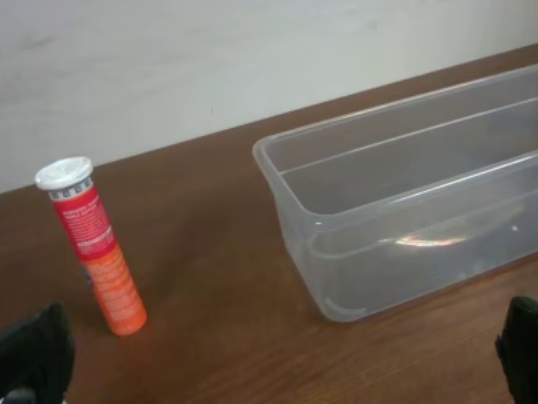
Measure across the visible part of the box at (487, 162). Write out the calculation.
True size ≈ 15.5 cm
Edge pixels: (461, 85), (520, 255)
Size in pixels = √((520 - 461)² + (255 - 85)²) = 180 px
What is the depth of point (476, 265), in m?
0.331
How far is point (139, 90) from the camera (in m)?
0.602
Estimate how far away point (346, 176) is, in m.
0.399
